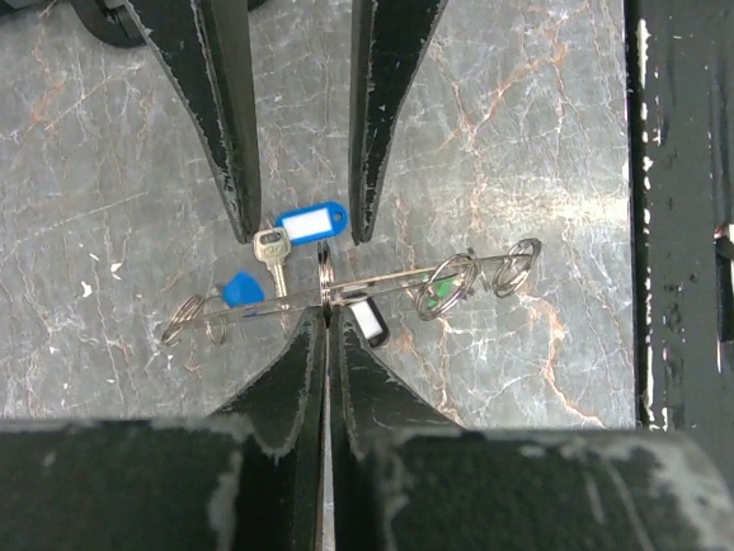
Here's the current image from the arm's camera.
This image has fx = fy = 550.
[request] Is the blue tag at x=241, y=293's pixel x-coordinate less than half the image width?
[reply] Yes.
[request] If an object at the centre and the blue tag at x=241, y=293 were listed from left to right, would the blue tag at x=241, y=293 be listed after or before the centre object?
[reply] Before.
